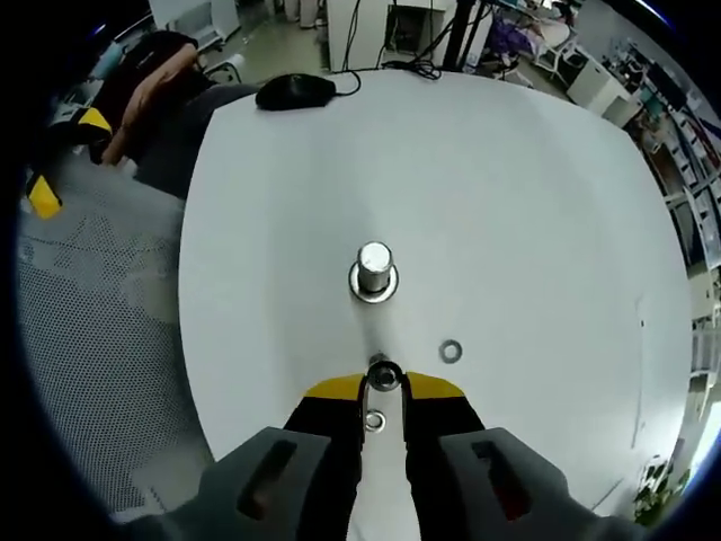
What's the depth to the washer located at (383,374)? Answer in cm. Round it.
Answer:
Roughly 12 cm from the viewpoint.
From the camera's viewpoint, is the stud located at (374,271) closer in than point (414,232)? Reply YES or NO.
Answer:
YES
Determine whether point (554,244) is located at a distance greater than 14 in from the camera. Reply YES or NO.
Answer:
NO
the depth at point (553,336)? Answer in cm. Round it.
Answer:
Somewhere near 18 cm.
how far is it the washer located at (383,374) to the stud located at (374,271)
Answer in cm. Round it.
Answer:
Approximately 6 cm.
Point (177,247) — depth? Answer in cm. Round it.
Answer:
I'd say 21 cm.
